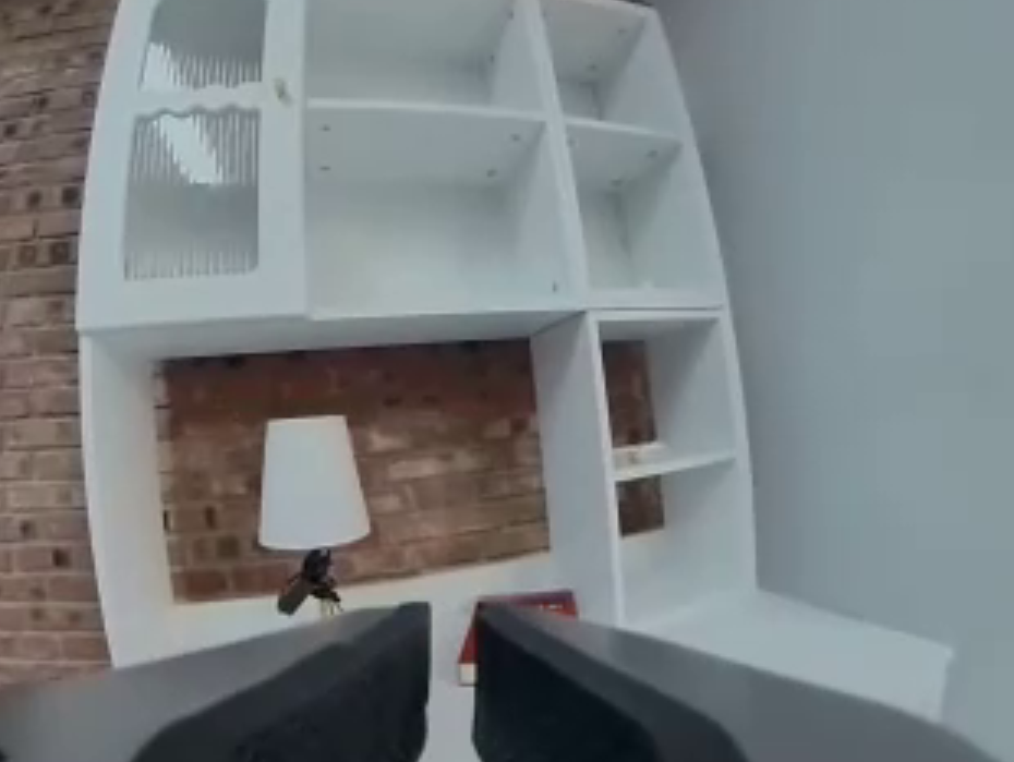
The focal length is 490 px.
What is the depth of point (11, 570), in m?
0.727
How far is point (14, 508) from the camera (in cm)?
74.7
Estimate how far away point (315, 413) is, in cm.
91.4
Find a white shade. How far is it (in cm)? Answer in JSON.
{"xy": [309, 469], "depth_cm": 64.9}
